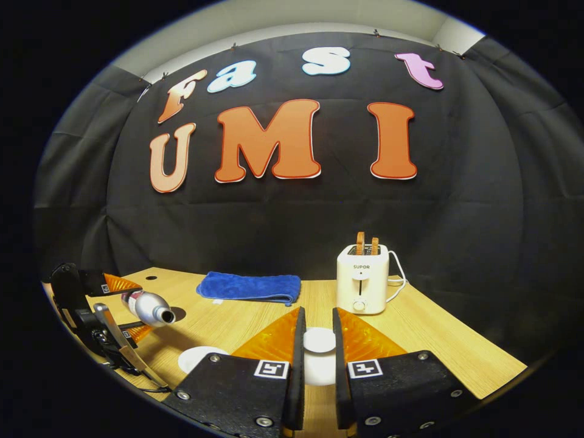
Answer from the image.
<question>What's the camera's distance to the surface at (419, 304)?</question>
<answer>About 373 mm</answer>
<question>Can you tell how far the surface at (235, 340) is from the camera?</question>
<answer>About 321 mm</answer>
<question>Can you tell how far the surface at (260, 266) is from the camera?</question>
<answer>About 675 mm</answer>
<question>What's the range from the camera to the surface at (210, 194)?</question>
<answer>About 662 mm</answer>
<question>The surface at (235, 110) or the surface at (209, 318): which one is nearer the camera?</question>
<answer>The surface at (209, 318)</answer>
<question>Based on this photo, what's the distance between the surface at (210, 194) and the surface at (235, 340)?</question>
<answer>About 544 mm</answer>
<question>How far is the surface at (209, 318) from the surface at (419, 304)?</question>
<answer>About 546 mm</answer>
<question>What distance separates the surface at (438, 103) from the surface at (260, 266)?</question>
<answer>About 961 mm</answer>
